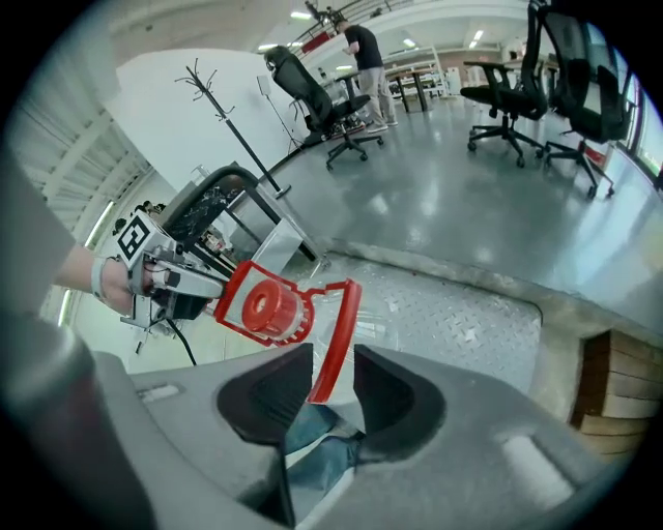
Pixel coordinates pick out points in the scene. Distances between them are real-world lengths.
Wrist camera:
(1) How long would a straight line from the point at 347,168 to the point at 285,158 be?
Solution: 2.458 metres.
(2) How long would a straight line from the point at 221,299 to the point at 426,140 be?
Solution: 1.808 metres.
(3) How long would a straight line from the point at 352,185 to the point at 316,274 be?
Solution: 0.709 metres.
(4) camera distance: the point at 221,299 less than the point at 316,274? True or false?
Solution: True.
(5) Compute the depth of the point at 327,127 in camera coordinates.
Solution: 1.096 metres.
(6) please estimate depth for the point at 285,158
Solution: 2.883 metres.
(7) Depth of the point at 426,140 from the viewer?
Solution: 1.065 metres.
